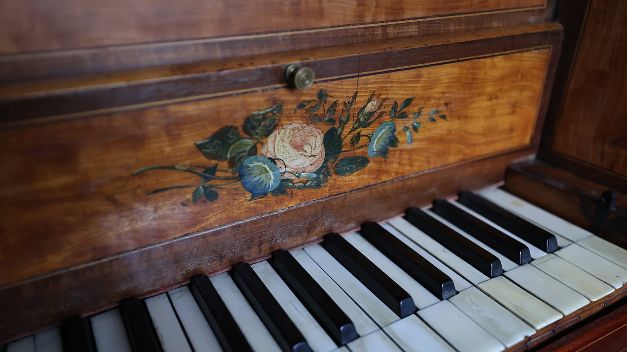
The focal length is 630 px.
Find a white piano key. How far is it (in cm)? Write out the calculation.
Pixel: (535, 214)
Opposite edges: (484, 190), (587, 237)
Size in the image = √((587 − 484)² + (237 − 190)²) = 113 px
Physical size ≈ 8.2 cm
Depth = focal length × physical size ÷ size in the image = 630 × 8.2 ÷ 113 = 45.7 cm
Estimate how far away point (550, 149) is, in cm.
49.1
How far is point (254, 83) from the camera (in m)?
0.342
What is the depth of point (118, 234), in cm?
34.0
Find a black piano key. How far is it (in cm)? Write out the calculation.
Pixel: (510, 222)
Opposite edges: (460, 194), (557, 248)
Size in the image = √((557 − 460)² + (248 − 194)²) = 111 px
Physical size ≈ 7.8 cm
Depth = focal length × physical size ÷ size in the image = 630 × 7.8 ÷ 111 = 44.3 cm
